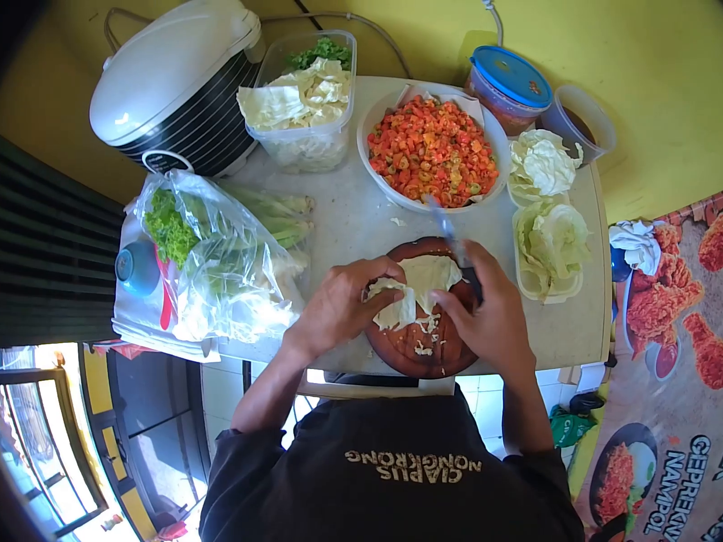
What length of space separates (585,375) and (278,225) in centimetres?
154.5

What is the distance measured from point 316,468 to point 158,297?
0.38m

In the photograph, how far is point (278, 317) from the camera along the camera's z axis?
0.33 m

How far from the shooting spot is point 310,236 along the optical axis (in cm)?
37.1

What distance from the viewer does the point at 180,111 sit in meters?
0.22

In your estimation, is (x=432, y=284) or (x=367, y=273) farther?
(x=432, y=284)

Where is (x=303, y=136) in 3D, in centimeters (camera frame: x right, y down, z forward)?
(-7.2, -16.0, 29.9)

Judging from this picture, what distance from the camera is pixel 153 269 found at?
0.39 meters

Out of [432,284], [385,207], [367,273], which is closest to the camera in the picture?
[367,273]

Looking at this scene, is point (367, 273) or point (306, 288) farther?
point (306, 288)

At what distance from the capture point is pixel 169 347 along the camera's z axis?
362 mm

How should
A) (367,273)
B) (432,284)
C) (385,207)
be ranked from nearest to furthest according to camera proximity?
(367,273)
(432,284)
(385,207)

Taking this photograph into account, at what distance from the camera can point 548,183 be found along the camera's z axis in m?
0.31

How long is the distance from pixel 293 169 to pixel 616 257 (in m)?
1.47

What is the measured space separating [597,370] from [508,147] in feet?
4.68

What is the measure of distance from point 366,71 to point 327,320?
1.660 ft

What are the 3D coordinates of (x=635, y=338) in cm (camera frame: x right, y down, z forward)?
(143.0, 37.2, 88.9)

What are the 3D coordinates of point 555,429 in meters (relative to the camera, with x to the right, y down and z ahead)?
(1.030, 0.879, 1.046)

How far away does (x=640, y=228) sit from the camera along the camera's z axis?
0.79 m

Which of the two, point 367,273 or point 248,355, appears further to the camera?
point 248,355

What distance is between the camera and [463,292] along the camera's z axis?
35.3cm

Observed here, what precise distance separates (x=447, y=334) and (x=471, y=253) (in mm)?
114

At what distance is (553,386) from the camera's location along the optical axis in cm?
119.7
